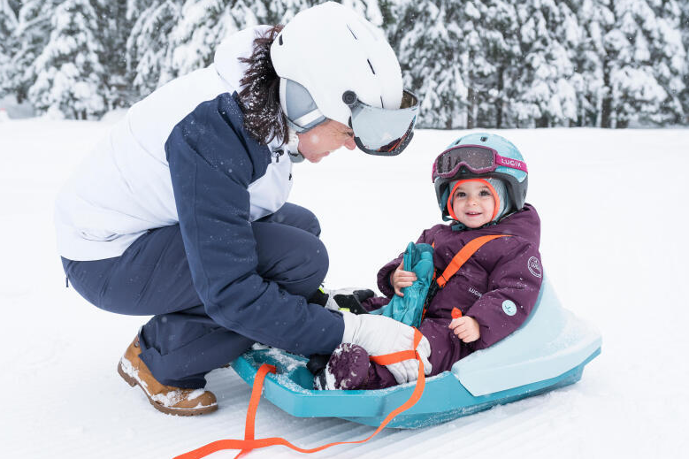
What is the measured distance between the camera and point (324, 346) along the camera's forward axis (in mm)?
1814

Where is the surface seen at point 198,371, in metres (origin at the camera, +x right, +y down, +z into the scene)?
(-0.53, 0.52, 1.98)

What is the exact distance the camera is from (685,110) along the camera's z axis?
1895 centimetres

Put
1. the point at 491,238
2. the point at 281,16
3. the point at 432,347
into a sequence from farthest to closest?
1. the point at 281,16
2. the point at 491,238
3. the point at 432,347

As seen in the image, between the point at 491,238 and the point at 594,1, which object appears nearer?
the point at 491,238

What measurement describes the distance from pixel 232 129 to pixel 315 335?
71cm

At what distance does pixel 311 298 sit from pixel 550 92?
1505 cm

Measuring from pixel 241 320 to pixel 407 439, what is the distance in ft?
2.22

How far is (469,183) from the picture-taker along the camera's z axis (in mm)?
2516

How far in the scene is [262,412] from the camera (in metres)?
1.98

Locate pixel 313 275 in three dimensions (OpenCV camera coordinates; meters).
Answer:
(-0.12, 0.18, 2.09)

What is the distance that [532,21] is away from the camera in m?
15.2

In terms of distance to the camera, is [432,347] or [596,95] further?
[596,95]

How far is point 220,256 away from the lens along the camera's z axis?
1.63m

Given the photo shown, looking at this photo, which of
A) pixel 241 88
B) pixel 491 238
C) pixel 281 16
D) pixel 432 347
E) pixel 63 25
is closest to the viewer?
pixel 241 88

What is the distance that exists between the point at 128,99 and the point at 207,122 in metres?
20.3

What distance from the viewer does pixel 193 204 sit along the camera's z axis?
161 cm

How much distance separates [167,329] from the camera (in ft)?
6.58

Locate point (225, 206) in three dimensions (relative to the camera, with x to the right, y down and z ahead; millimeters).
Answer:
(-360, -70, 1646)

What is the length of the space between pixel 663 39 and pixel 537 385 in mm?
16882

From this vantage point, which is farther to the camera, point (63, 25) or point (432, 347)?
point (63, 25)

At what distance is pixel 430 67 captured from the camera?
14.8 meters

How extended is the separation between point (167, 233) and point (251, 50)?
700 millimetres
